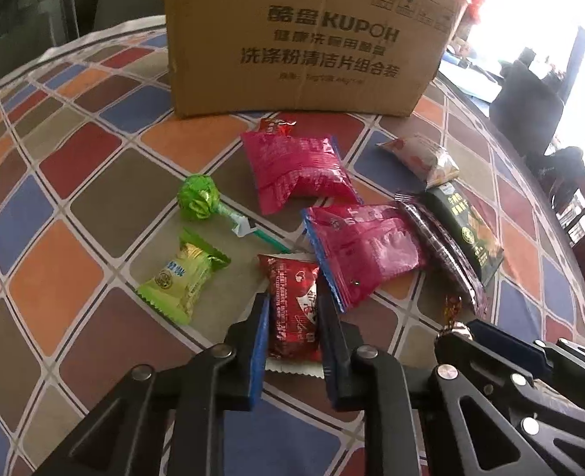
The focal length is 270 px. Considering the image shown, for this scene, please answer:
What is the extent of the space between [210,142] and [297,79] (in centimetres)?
8.3

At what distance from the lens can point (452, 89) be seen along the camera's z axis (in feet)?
1.134

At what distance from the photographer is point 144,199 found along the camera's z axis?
0.149 m

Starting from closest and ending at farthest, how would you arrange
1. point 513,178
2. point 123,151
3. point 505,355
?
point 505,355 → point 123,151 → point 513,178

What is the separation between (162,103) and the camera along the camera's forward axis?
0.199 m

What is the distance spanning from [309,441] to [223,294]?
3.38 inches

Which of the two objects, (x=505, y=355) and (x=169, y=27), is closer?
(x=505, y=355)

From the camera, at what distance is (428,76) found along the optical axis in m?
0.191

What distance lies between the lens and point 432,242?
5.59 inches

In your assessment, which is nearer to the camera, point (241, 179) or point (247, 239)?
point (247, 239)

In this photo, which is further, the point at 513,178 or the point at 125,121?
the point at 513,178

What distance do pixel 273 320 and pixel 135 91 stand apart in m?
0.258

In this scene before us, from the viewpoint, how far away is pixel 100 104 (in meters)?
0.193

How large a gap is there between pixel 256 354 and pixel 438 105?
1.214 ft

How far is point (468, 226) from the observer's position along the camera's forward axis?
16.9 cm

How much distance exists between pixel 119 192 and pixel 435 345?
0.205 m

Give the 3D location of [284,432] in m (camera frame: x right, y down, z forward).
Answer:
(-0.004, 0.091, 0.101)

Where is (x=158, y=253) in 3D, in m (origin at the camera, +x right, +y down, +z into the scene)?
(-0.074, 0.009, 0.134)

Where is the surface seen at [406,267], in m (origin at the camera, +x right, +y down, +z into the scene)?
(0.062, 0.016, 0.136)

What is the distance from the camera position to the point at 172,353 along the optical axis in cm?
11.1

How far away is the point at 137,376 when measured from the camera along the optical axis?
2.47 inches

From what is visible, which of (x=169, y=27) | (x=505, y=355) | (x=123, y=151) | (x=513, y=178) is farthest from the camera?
(x=513, y=178)
